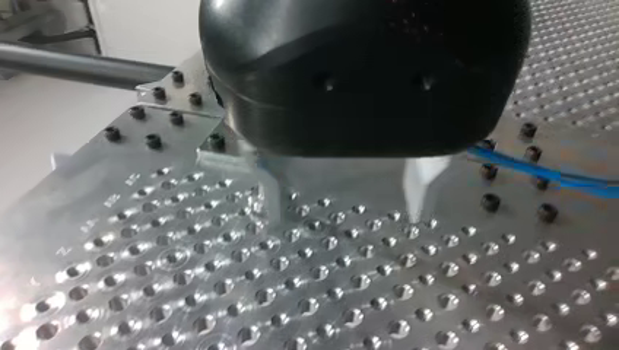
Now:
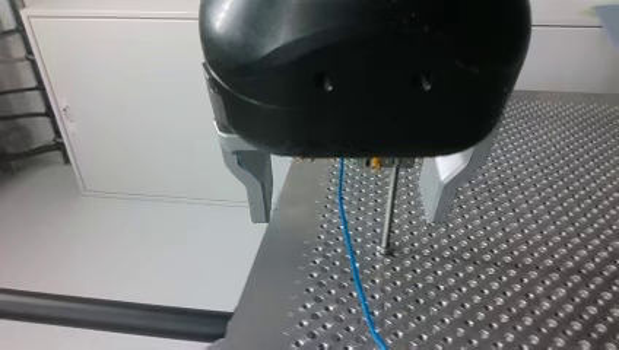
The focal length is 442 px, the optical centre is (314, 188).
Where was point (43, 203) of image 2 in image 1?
[73, 83]
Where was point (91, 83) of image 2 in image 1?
out of view
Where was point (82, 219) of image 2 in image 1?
[108, 100]
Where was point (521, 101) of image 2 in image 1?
out of view
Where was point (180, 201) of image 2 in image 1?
hidden
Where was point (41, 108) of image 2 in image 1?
out of view
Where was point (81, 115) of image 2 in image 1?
out of view
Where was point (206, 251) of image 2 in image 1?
hidden
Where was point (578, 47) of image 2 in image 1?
out of view
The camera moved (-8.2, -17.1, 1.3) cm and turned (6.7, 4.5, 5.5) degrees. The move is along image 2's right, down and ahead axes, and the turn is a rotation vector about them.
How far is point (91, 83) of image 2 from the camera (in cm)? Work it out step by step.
Match in image 1: out of view, so can't triangulate
Depth ≈ 148.6 cm
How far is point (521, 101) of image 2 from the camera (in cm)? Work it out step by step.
Match in image 1: out of view, so can't triangulate
Depth ≈ 81.7 cm
